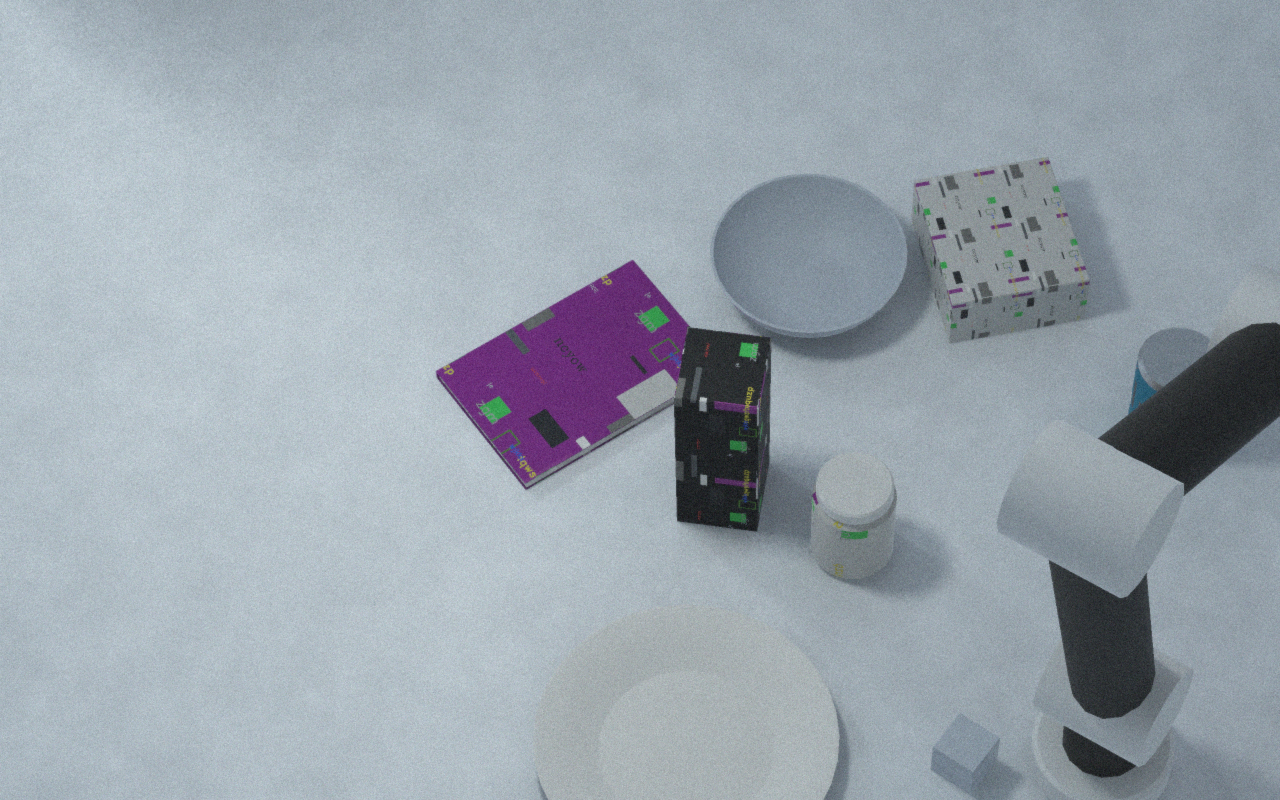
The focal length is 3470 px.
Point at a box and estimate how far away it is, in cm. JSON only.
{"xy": [722, 428], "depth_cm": 291.3}
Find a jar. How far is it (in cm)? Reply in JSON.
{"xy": [853, 515], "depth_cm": 292.7}
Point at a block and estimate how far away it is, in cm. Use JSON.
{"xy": [965, 753], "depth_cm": 287.1}
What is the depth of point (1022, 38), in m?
3.345
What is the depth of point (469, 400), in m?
3.112
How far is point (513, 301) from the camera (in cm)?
318.5
